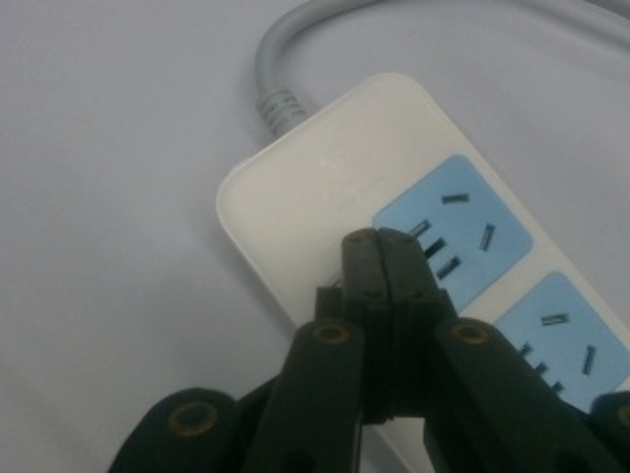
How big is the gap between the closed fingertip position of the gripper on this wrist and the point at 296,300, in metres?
0.022

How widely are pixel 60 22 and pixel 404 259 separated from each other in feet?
0.496

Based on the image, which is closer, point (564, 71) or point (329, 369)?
point (329, 369)

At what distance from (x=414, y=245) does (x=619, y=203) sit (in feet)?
0.360

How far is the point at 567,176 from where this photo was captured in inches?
6.04

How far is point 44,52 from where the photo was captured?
0.500 ft

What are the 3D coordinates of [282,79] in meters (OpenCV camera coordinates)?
(-0.011, -0.056, 0.154)

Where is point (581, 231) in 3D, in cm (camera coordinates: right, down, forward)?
(9.7, -0.2, 14.9)

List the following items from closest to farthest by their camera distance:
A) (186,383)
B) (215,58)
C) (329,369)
(329,369)
(186,383)
(215,58)

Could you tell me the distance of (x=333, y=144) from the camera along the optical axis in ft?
0.391

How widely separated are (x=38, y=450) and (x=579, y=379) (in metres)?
0.153

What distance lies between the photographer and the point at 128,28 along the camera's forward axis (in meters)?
0.156

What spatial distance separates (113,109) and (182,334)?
0.263ft

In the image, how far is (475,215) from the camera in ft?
0.380

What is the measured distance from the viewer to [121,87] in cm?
15.1

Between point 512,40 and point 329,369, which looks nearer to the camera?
point 329,369

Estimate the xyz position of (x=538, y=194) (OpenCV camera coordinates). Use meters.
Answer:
(0.082, -0.015, 0.151)

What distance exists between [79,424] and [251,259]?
0.075 metres

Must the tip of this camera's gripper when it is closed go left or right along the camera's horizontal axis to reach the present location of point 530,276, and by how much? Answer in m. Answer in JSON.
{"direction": "right", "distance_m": 0.044}

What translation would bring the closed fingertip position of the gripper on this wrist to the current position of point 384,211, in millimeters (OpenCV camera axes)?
(4, -13, 4)

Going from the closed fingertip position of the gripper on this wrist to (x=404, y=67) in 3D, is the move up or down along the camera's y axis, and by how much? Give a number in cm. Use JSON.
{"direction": "up", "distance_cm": 7.0}

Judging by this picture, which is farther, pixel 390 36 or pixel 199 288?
pixel 390 36

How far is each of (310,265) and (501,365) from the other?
0.059 m

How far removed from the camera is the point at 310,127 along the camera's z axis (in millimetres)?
120

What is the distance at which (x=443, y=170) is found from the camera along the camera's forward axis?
118 mm

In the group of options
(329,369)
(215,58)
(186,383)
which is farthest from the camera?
(215,58)

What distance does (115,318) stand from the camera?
0.446 feet
